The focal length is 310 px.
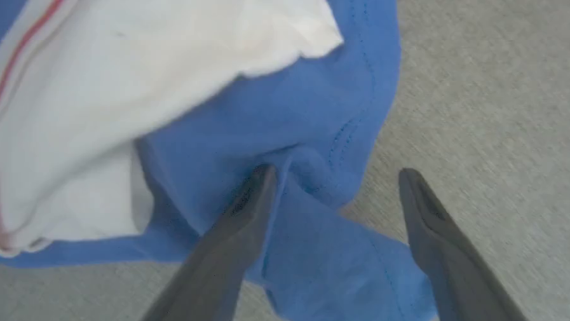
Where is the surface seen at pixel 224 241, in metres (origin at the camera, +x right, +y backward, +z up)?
(-0.014, -0.079, -0.019)

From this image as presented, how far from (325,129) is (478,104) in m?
0.077

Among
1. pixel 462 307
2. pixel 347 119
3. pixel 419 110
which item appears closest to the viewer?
pixel 462 307

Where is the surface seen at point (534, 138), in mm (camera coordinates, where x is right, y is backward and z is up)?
(115, -131, 10)

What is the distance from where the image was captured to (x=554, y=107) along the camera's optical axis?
131 millimetres

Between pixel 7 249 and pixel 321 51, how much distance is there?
11.4 cm

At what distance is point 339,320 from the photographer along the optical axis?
12.1 centimetres

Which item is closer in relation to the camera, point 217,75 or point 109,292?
point 217,75

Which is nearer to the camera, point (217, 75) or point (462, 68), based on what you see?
point (217, 75)

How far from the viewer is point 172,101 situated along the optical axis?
83mm

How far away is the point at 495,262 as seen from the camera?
135mm

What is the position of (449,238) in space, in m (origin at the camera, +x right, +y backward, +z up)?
(0.040, -0.073, -0.019)

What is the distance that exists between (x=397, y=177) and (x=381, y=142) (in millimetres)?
17

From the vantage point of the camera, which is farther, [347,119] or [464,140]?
[464,140]

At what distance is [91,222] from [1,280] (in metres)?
0.091

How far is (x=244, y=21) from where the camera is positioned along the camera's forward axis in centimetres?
8.6

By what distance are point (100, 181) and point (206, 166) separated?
0.092 ft

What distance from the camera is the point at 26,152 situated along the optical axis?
8.7 centimetres

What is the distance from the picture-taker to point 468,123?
0.428ft

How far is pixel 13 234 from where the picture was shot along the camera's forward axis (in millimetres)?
101

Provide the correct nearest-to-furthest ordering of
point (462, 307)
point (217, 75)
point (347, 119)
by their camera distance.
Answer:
point (462, 307) → point (217, 75) → point (347, 119)

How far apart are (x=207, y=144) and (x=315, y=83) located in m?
0.039

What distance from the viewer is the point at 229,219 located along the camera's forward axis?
8.5cm
